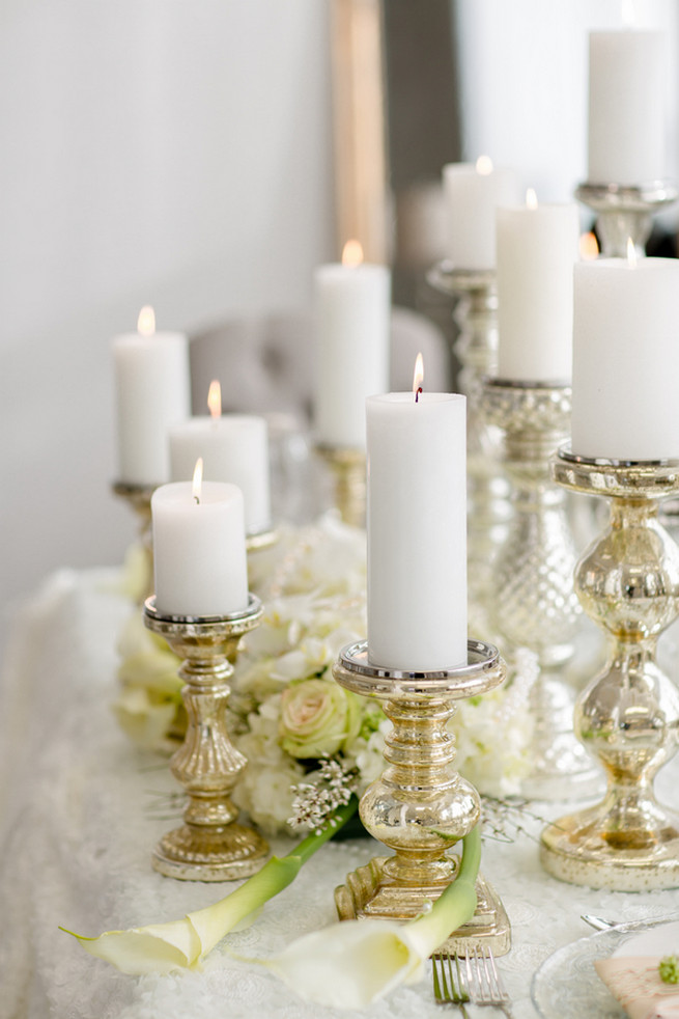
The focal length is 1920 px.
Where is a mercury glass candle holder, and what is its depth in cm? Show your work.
Location: (538, 578)
Opposite edges: (519, 382), (557, 796)
Size in the image = sqrt((557 - 519)^2 + (796 - 382)^2) = 416 px
Actual size ≈ 36.3 cm
Distance from the camera = focal length * actual size / size in the image = 1920 * 36.3 / 416 = 167.5 cm
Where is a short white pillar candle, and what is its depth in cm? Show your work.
Location: (416, 531)
Opposite edges: (414, 394), (418, 668)
Size in the image = sqrt((418 - 414)^2 + (668 - 394)^2) = 274 px
Actual size ≈ 18.9 cm
Distance from the camera = focal length * actual size / size in the image = 1920 * 18.9 / 274 = 132.4 cm
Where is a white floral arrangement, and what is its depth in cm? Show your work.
Location: (307, 695)
Opposite edges: (120, 652), (531, 736)
Size in the image = sqrt((531 - 120)^2 + (736 - 652)^2) = 419 px
Actual size ≈ 34.3 cm
Distance from the camera = focal length * actual size / size in the image = 1920 * 34.3 / 419 = 157.2 cm
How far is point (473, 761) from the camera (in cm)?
154.0
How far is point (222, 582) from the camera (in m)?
1.470
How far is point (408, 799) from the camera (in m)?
1.360
